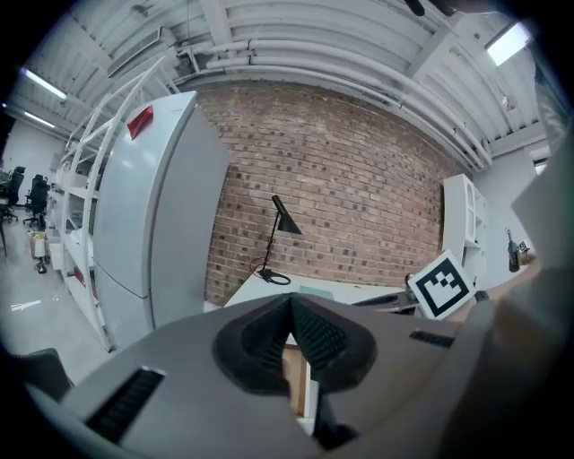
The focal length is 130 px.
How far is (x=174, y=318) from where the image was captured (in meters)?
0.508

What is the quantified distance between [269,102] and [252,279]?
4.627 feet

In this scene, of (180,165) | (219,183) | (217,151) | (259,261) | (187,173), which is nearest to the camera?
(180,165)

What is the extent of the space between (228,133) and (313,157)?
28.45 inches

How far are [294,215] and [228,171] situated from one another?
59.3 centimetres

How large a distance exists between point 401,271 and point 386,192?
689 millimetres

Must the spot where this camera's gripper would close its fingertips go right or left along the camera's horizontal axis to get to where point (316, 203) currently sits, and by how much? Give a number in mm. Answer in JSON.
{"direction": "right", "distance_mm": 201}

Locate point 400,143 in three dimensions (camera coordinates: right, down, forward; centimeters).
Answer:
(111.2, -82.0, 95.7)

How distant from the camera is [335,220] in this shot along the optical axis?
930mm

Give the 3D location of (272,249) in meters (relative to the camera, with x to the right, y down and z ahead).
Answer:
(-0.098, 0.152, 0.916)

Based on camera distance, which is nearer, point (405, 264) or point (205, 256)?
point (205, 256)

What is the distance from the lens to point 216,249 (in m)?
0.905

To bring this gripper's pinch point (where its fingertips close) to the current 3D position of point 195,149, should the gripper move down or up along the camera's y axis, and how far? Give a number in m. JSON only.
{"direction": "up", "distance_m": 0.413}

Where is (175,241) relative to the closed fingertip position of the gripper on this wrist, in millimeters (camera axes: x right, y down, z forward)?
(-509, 10, 399)

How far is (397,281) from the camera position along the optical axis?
925mm

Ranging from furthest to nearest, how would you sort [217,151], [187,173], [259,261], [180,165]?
[259,261] → [217,151] → [187,173] → [180,165]

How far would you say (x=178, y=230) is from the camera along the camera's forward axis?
1.693 feet

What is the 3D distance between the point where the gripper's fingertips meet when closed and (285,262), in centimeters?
82.7

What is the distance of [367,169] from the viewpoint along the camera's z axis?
3.095 feet

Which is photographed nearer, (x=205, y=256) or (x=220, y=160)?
(x=220, y=160)

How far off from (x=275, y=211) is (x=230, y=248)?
16.28 inches

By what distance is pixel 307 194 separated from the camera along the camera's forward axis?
3.051 ft

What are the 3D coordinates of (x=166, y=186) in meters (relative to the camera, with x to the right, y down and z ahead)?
(-0.454, -0.154, 0.400)

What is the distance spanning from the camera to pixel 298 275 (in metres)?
0.914

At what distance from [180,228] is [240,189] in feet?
1.647

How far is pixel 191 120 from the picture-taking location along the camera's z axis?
403mm

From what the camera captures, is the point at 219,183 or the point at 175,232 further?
the point at 219,183
